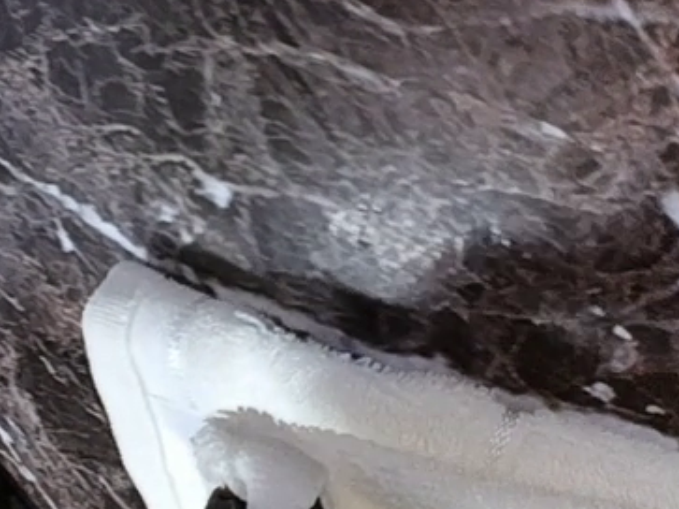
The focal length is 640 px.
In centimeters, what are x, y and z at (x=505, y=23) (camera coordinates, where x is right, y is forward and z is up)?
(2.7, 9.3, 3.5)

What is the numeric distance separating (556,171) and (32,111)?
0.149 m

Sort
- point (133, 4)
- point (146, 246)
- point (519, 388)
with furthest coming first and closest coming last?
point (146, 246)
point (133, 4)
point (519, 388)

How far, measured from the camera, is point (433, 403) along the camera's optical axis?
0.120 m

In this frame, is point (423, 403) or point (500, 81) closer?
point (500, 81)

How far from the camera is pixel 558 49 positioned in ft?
0.296

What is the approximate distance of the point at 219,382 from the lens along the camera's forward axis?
5.62 inches

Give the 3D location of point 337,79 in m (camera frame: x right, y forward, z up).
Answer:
(0.000, 0.113, 0.032)

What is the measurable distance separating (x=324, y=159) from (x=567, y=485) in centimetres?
7.5

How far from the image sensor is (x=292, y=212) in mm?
129

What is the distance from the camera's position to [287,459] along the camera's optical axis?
0.089 metres

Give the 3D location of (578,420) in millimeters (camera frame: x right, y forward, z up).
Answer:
(43, 108, -30)

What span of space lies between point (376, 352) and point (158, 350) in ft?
0.194

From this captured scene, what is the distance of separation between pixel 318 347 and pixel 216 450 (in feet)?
0.150

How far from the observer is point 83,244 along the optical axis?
0.177 meters

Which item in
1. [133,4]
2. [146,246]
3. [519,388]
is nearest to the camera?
[519,388]

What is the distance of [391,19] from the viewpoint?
10.3cm

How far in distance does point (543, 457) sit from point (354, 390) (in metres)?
0.040

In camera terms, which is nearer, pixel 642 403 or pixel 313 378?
pixel 642 403

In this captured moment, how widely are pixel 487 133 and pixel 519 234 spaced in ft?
0.057

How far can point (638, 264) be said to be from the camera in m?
0.094

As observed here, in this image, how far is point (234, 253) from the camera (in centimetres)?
14.2

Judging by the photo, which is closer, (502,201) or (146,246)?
(502,201)
